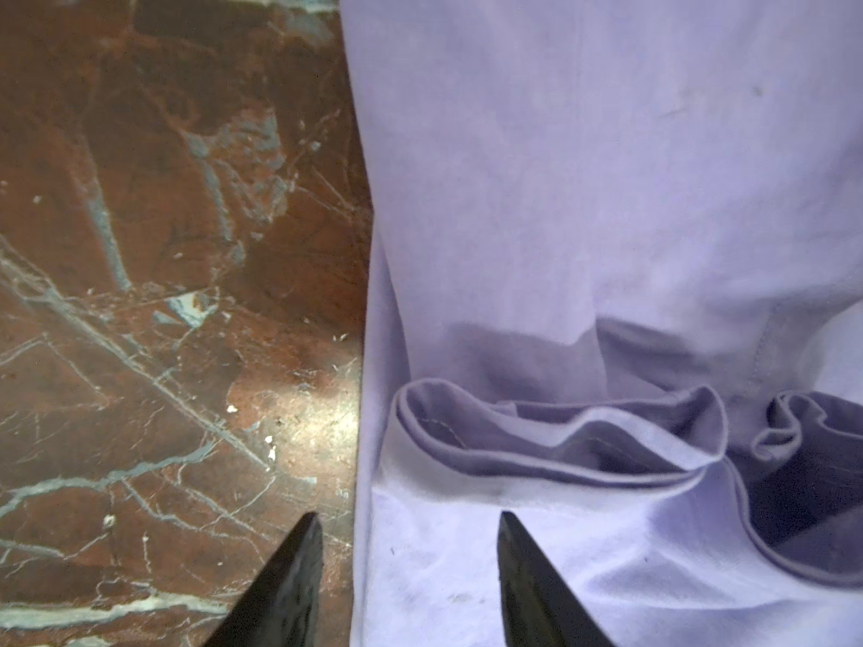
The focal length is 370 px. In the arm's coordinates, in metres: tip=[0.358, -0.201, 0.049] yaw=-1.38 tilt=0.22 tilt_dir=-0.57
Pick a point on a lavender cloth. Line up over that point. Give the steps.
Lavender cloth: at (651, 178)
Going straight down, the gripper lands at: (386, 441)
Error right in the image ≈ 0.072 m
Error up in the image ≈ 0.083 m
Image right, in the arm's axes = (cos(yaw), sin(yaw)) = (cos(-1.38), sin(-1.38)) = (0.190, -0.982)
Image up, in the arm's axes = (-sin(yaw), cos(yaw)) = (0.982, 0.190)
Move = error right × image right + error up × image up = 0.072 × (0.190, -0.982) + 0.083 × (0.982, 0.190) = (0.095, -0.055) m
Target = tip + move = (0.358, -0.201) + (0.095, -0.055) = (0.453, -0.256) m
Distance to move = √(0.095² + (-0.055)²) = 0.110 m
Already lined up (within 0.02 m)? 0.110 ≥ 0.02, so no
